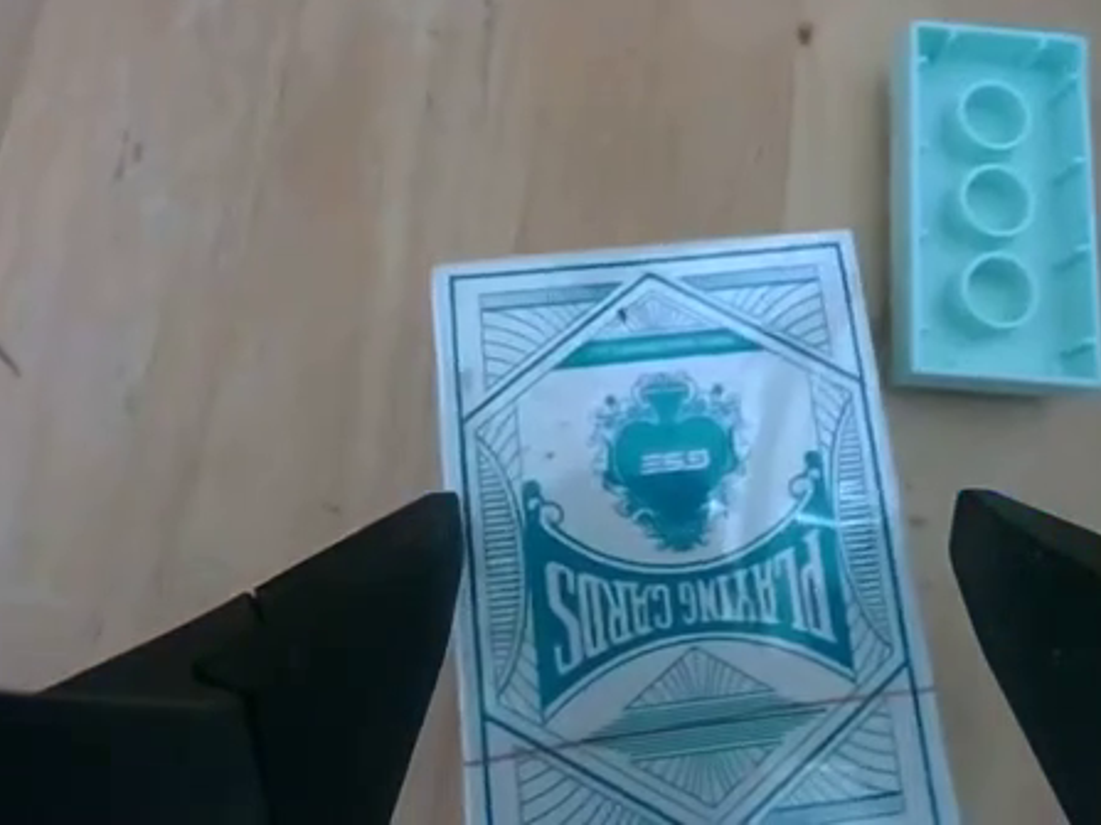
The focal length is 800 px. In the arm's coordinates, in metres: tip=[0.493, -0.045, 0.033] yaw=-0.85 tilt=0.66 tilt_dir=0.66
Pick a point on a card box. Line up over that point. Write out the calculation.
Card box: pixel (683, 538)
Spot straight below the gripper: (701, 523)
Gap right in the image: about -0.003 m
Gap up in the image: about -0.002 m
Image right, in the arm's axes = (cos(yaw), sin(yaw)) = (cos(-0.85), sin(-0.85)) = (0.660, -0.751)
Image up, in the arm's axes = (-sin(yaw), cos(yaw)) = (0.751, 0.660)
Move = gap right * image right + gap up * image up = -0.003 * (0.660, -0.751) + (-0.002) * (0.751, 0.660) = (-0.003, 0.001) m
Goal = tip + move = (0.493, -0.045) + (-0.003, 0.001) = (0.490, -0.044) m
Distance to move = sqrt((-0.003)^2 + 0.001^2) = 0.003 m
Lined up before moving (within 0.02 m)? 0.003 < 0.02, so yes
